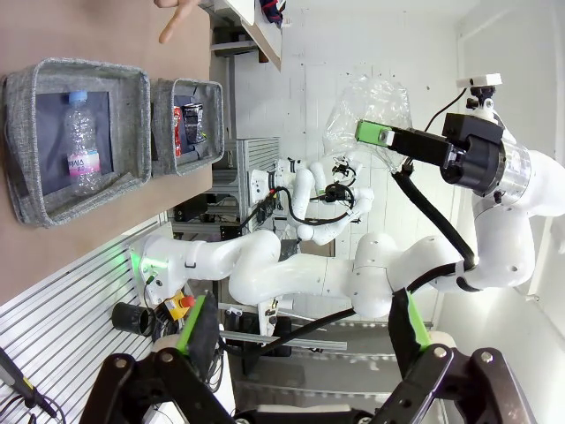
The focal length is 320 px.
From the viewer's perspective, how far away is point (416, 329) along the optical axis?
107 millimetres

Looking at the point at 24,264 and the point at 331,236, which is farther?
the point at 331,236

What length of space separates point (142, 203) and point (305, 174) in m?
1.417

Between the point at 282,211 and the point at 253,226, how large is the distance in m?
0.446

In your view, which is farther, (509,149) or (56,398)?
(56,398)

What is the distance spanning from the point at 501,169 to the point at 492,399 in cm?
33.3

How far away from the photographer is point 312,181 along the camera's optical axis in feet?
6.628

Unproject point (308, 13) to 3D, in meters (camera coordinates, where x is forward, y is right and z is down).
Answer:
(3.108, 0.251, -2.298)

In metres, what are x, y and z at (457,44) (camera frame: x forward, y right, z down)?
(2.865, 1.927, -1.940)

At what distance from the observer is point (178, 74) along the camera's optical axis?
773 millimetres

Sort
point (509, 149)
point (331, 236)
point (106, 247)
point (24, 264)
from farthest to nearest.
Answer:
point (331, 236) > point (106, 247) > point (24, 264) > point (509, 149)

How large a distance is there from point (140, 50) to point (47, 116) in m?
0.309

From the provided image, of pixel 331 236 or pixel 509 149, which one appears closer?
pixel 509 149

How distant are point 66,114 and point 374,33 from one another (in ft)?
11.460

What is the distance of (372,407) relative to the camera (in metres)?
2.842

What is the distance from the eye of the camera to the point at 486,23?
2112 mm

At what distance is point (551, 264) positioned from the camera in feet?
5.086

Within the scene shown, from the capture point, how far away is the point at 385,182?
3.533 m

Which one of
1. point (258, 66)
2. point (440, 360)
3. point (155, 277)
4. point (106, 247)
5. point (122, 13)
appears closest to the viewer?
point (440, 360)

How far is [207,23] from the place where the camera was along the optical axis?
0.897m

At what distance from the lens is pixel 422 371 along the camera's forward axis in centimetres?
8.5

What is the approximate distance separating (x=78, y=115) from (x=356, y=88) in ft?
1.359

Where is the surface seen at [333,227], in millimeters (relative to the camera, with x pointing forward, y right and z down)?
(1874, 277, 60)
